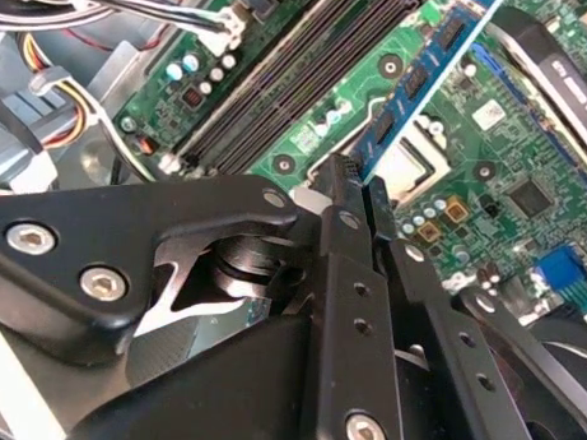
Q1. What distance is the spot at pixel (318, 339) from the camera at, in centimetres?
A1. About 8.3 centimetres from the camera.

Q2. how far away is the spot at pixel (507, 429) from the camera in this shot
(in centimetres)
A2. That's 7.6 centimetres.

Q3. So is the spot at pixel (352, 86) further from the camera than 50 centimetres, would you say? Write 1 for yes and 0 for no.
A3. 0

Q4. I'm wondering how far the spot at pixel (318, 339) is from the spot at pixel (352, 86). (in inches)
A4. Looks like 7.4 inches.

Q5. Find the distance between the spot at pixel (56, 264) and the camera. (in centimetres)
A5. About 7.6 centimetres.

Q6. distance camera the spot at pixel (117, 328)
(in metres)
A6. Close to 0.074 metres.

